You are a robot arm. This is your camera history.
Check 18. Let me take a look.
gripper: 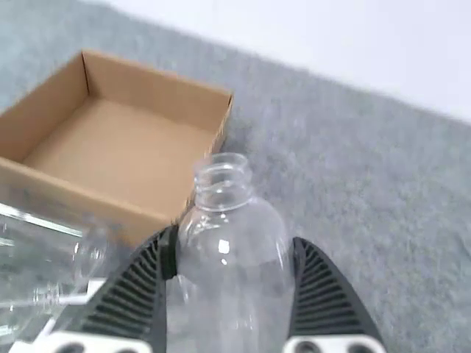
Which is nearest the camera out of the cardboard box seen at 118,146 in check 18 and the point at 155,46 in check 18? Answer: cardboard box seen at 118,146 in check 18
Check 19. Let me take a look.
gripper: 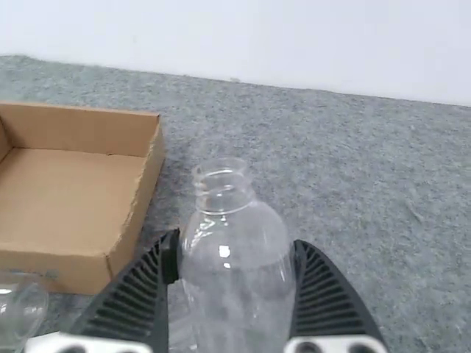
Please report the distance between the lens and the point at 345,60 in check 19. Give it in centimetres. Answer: 43.3
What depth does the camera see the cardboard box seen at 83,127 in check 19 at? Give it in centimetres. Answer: 31.8
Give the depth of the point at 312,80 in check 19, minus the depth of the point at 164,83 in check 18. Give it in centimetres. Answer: 13.3
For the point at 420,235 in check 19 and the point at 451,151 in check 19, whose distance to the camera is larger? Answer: point at 451,151 in check 19
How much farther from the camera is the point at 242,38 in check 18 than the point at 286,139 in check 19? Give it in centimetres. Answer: 7.4
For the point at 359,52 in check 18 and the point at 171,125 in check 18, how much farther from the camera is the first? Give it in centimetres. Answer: 7.6
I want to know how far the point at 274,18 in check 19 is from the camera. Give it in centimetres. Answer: 40.7
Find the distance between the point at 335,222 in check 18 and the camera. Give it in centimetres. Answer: 29.7
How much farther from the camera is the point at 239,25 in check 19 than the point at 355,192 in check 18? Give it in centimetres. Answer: 9.1
